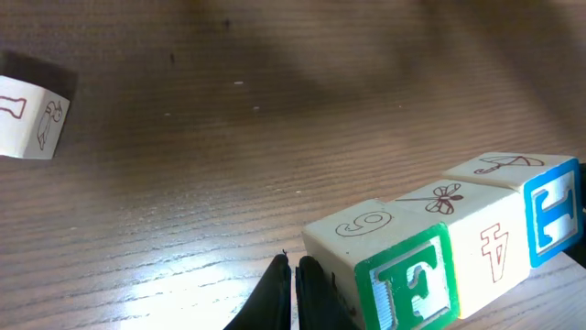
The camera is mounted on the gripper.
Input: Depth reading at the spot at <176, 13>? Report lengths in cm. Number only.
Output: 16
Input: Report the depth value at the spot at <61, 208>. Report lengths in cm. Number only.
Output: 15
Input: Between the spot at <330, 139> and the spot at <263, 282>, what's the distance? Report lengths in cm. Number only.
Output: 13
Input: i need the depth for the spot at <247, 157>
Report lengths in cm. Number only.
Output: 18
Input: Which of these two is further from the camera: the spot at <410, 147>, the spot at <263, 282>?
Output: spot at <410, 147>
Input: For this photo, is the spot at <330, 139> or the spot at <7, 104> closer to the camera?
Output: spot at <7, 104>
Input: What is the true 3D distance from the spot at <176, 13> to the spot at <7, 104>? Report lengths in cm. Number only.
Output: 9
